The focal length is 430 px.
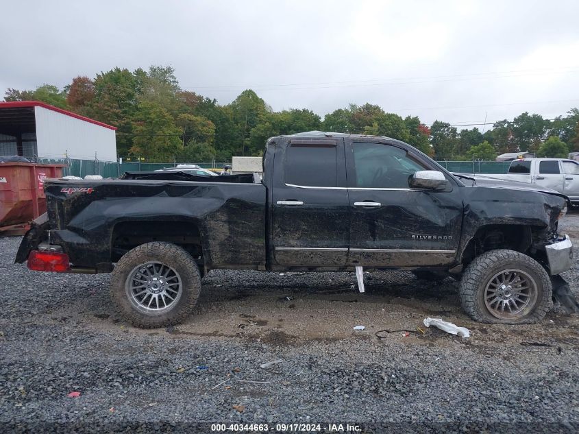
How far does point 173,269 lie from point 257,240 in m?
0.91

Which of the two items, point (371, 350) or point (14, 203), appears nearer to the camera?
point (371, 350)

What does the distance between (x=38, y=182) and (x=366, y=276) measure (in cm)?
874

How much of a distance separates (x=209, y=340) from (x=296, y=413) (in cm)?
152

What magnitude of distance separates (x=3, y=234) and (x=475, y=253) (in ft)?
34.3

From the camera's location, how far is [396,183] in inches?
185

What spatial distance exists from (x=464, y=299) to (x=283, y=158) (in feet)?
8.15

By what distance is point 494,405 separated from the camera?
312cm

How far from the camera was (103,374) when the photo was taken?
3.57 m

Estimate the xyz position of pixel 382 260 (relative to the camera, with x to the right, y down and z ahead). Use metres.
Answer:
(1.00, 0.46, 4.66)

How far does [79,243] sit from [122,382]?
1.75 metres

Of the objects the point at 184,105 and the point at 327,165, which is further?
the point at 184,105

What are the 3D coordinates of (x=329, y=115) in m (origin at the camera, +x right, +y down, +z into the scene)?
(5.47, -13.95, 59.69)

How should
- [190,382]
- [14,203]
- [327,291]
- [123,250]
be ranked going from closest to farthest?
[190,382]
[123,250]
[327,291]
[14,203]

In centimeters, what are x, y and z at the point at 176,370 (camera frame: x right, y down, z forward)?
(-95, 129, 364)

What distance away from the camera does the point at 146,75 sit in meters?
66.9

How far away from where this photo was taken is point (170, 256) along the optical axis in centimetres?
450

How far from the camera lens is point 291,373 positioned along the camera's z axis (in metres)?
3.59

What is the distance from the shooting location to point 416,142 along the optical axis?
48.4 meters

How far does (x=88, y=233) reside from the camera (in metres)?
4.52

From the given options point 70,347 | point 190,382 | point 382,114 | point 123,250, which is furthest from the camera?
point 382,114

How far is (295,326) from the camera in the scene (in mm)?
4602

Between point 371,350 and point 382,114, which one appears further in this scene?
point 382,114
